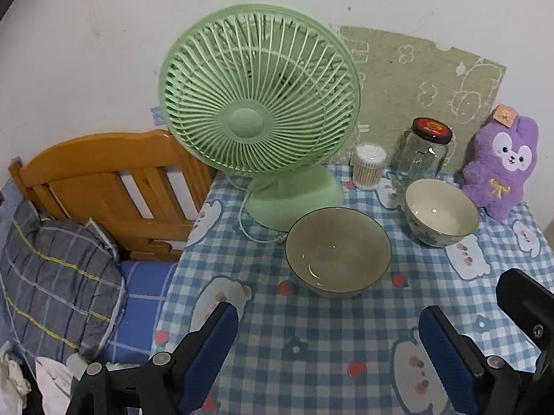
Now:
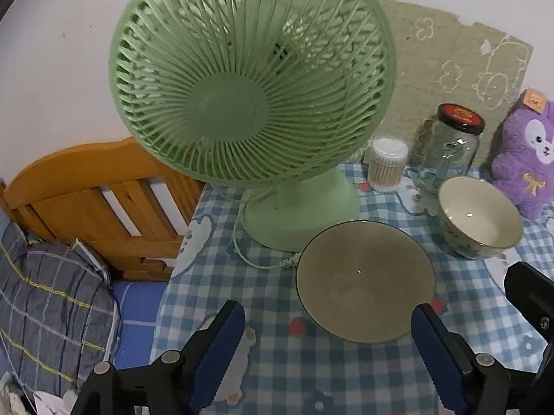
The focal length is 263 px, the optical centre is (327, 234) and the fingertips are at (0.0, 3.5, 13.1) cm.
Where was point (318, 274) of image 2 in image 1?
[302, 247]
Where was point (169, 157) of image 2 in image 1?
[200, 150]
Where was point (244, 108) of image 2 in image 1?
[256, 120]
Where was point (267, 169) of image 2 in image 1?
[270, 164]
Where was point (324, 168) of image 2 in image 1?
[311, 166]
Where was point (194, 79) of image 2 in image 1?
[224, 98]
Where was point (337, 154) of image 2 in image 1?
[320, 156]
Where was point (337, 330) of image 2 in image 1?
[316, 289]
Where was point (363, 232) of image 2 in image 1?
[339, 216]
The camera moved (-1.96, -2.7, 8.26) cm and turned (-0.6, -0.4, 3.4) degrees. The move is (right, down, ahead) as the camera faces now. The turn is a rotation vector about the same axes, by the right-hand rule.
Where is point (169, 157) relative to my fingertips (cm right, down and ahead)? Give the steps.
Same point in image 1: (200, 150)
Lens distortion: too large to triangulate
Depth by eye ≈ 17.5 cm
Right of the camera ≈ -12.5 cm
Down from the camera ≈ -6.1 cm
From the fingertips = (right, down, depth) − fingertips = (-12.5, -6.1, 17.5) − (0.0, 3.5, 13.1) = (-12.5, -9.6, 4.4) cm
Between the fingers? no
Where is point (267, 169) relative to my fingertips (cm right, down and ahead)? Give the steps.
Same point in image 1: (270, 164)
Lens distortion: small
Without the rotation = (270, 164) rotated by (0.6, 0.4, -3.4) degrees = (268, 165)
Disparity in y = 165 − 169 = -4 px, too small to triangulate
Depth by eye ≈ 19.4 cm
Right of the camera ≈ -4.6 cm
Down from the camera ≈ -5.0 cm
From the fingertips = (right, down, depth) − fingertips = (-4.6, -5.0, 19.4) − (0.0, 3.5, 13.1) = (-4.6, -8.5, 6.3) cm
Between the fingers? no
